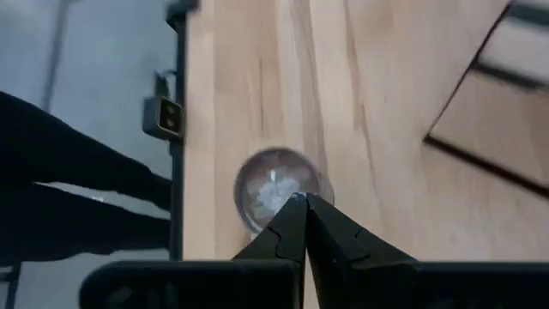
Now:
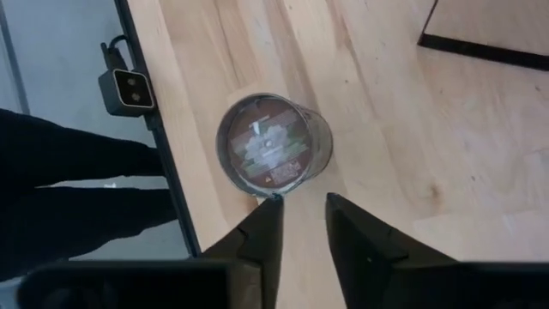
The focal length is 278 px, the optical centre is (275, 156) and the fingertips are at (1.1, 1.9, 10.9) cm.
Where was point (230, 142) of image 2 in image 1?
[246, 183]
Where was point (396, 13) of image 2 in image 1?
[409, 112]
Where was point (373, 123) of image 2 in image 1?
[372, 198]
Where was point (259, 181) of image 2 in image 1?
[262, 223]
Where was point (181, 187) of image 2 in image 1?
[182, 214]
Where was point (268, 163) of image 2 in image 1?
[275, 209]
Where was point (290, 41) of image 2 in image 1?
[316, 114]
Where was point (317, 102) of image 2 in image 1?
[327, 168]
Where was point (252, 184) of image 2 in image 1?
[256, 224]
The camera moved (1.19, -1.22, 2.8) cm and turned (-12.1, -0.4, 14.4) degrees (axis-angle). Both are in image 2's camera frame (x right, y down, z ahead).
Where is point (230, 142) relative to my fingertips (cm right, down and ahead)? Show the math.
Same point in image 1: (246, 183)
Lens distortion: small
With the camera's turn undone = (246, 183) rotated by (12.1, 0.4, -14.4) degrees = (248, 131)
Shift in x = 248 − 230 = 18 px
Pixels from centre = 248 − 275 = -27 px
Depth = (focal length × move right − pixels from centre × move ahead) / shift = (278 × 1.19 − (-27) × 2.8) / 18 = (330.82 − (-75.6)) / 18 = 406.42 / 18 = 22.6 cm
Right of the camera = (x − centre x) × depth / focal length = (230 − 275) × 22.6 / 278 = -3.7 cm
Down from the camera = (y − centre y) × depth / focal length = (142 − 156) × 22.6 / 278 = -1.1 cm
Offset = (right, down, depth) − fingertips = (-3.7, -1.1, 22.6) − (1.1, 1.9, 10.9) = (-4.8, -3.0, 11.7) cm
Would closing now pinch that exact spot? no
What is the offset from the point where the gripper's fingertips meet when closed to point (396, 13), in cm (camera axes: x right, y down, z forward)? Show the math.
Same point in image 1: (409, 112)
Lens distortion: small
With the camera's turn undone = (409, 112) rotated by (12.1, 0.4, -14.4) degrees = (397, 13)
Shift in x = 397 − 396 = 1 px, too small to triangulate
Estimated depth ≈ 24.4 cm
Right of the camera ≈ 10.7 cm
Down from the camera ≈ -12.7 cm
Offset = (right, down, depth) − fingertips = (10.7, -12.7, 24.4) − (1.1, 1.9, 10.9) = (9.6, -14.6, 13.5) cm
Would closing now pinch that exact spot? no
